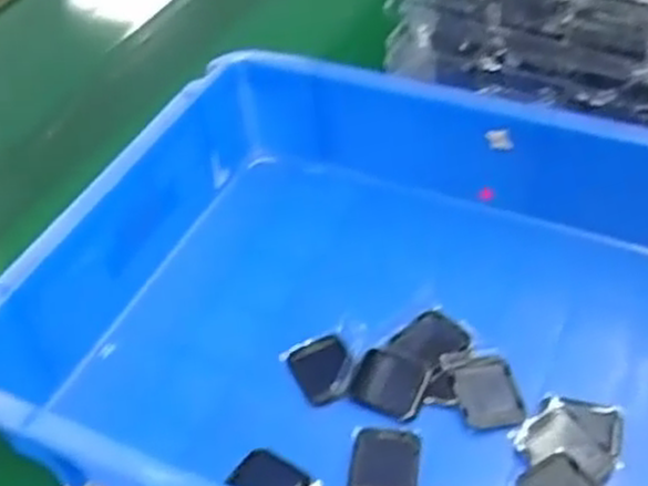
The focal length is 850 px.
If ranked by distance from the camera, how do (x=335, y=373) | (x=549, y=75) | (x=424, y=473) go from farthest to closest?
(x=549, y=75) → (x=335, y=373) → (x=424, y=473)

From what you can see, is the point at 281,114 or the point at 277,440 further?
the point at 281,114

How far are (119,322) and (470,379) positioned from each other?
20.3 centimetres

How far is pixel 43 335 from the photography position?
44.9 centimetres

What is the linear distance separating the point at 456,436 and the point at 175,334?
0.173 m

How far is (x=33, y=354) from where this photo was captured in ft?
1.456

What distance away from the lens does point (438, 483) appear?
0.404m

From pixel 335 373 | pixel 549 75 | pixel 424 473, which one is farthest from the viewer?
pixel 549 75

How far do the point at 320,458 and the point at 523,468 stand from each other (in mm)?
98

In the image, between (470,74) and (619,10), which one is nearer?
(619,10)

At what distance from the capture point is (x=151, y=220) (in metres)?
0.512

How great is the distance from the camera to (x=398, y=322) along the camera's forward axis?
1.553 ft

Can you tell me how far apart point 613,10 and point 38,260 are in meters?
0.345

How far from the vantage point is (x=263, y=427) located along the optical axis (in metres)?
0.436

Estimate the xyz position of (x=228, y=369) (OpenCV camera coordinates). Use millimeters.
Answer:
(-53, 70, 470)

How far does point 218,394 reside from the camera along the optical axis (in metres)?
0.456

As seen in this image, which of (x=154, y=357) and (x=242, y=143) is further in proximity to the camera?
(x=242, y=143)

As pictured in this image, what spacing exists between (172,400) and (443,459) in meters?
0.146

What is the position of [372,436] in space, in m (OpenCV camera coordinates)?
(0.025, 0.098, 0.425)

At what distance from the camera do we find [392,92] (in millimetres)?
531

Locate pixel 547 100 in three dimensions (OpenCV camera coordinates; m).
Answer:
(0.138, -0.088, 0.519)

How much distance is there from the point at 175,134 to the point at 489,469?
26.8 cm

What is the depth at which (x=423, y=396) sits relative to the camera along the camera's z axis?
1.427 ft
